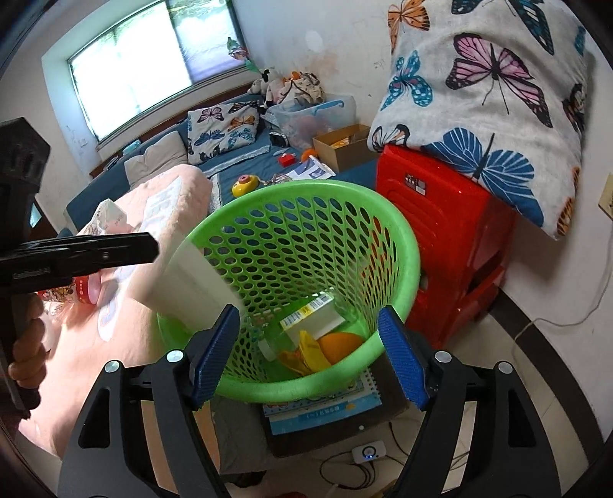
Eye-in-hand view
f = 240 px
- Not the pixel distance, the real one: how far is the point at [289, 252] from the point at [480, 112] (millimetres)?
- approximately 413 mm
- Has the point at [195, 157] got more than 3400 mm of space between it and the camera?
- nope
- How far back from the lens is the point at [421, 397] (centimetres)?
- approximately 6.1 cm
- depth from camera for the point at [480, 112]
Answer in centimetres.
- approximately 27.1 cm
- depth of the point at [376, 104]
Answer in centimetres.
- approximately 83.6 cm
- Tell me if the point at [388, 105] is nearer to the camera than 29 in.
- yep
